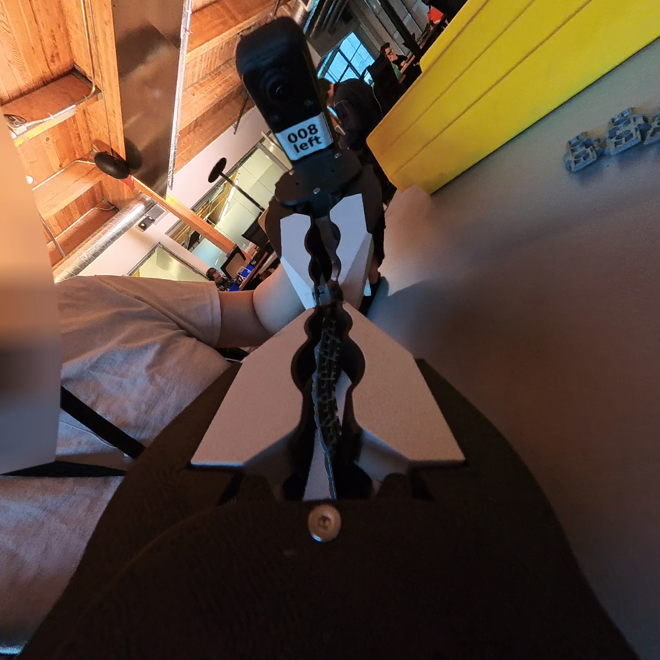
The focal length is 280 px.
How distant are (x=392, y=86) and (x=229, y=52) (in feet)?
12.299

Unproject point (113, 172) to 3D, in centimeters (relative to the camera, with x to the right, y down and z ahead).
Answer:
(-293.3, -213.1, 375.3)

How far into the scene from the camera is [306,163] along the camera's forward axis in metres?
0.235

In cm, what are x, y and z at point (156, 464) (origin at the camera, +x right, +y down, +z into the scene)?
(-4.0, 3.1, 6.4)

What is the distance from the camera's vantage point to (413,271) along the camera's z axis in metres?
0.265

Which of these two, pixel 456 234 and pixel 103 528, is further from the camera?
pixel 456 234

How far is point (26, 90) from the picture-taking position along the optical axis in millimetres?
2709

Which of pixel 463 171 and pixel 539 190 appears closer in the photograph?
pixel 539 190

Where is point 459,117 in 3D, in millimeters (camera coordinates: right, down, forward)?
(123, -202, 263)

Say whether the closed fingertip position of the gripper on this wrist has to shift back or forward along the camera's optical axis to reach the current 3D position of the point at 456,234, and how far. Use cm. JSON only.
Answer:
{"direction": "forward", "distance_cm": 9.0}

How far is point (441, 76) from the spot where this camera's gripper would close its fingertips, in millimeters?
246

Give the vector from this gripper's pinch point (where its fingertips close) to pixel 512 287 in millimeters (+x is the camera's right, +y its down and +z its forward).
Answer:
(107, -12, 8)

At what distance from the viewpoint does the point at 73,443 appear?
0.284 meters

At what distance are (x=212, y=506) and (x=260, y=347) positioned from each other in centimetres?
5.4

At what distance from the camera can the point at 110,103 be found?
10.474ft

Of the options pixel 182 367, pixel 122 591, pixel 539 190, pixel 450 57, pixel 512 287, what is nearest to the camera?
pixel 122 591

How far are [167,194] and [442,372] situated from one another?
5.406 meters

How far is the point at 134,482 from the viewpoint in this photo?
0.198ft

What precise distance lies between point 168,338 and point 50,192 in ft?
16.006

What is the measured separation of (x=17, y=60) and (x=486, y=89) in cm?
432.5

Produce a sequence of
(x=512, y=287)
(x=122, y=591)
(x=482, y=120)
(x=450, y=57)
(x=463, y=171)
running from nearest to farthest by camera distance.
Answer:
1. (x=122, y=591)
2. (x=512, y=287)
3. (x=450, y=57)
4. (x=482, y=120)
5. (x=463, y=171)

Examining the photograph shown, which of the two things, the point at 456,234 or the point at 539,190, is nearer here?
the point at 539,190

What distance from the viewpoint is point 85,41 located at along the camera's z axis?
2729 millimetres

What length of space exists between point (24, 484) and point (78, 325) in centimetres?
16.8

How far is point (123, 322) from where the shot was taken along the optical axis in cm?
36.6

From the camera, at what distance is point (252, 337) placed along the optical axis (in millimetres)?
471

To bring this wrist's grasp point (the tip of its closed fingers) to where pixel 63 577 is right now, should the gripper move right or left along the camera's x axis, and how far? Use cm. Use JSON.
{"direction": "left", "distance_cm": 23.6}
